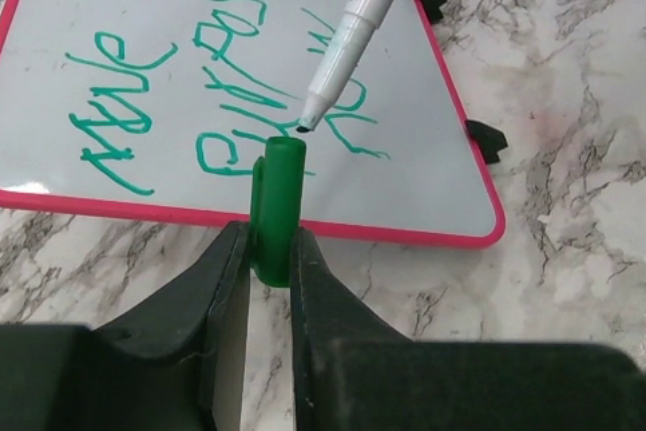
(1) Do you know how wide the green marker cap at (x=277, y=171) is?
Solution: Approx. 0.5 inches
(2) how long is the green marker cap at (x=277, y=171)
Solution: Approx. 1.6 inches
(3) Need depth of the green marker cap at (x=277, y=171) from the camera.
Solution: Approx. 5.5 inches
